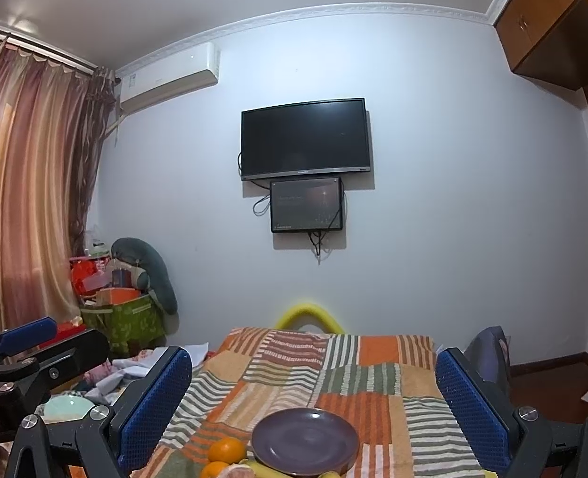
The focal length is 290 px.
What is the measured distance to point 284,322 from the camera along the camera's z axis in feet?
5.387

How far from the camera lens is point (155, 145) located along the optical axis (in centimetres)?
188.3

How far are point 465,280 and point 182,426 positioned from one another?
1561mm

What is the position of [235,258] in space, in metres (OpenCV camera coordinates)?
(-0.354, 0.116, 1.743)

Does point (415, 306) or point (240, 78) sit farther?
point (240, 78)

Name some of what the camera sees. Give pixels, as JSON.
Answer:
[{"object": "wooden floor", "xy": [570, 391]}]

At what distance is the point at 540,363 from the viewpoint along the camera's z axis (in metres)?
1.299

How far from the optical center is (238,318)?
1748 mm

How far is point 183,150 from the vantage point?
1.824 m

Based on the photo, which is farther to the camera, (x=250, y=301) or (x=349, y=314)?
(x=250, y=301)

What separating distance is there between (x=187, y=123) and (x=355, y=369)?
6.033 feet

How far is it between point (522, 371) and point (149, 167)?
9.637 ft

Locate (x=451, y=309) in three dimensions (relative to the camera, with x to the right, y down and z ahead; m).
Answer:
(0.905, 0.390, 1.463)

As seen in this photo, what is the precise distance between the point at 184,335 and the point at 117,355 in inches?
20.73

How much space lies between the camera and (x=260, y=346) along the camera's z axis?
0.837 metres

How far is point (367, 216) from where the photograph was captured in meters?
1.566

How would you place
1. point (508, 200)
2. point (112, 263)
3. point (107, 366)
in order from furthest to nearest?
point (112, 263), point (508, 200), point (107, 366)

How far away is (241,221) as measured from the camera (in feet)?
5.681
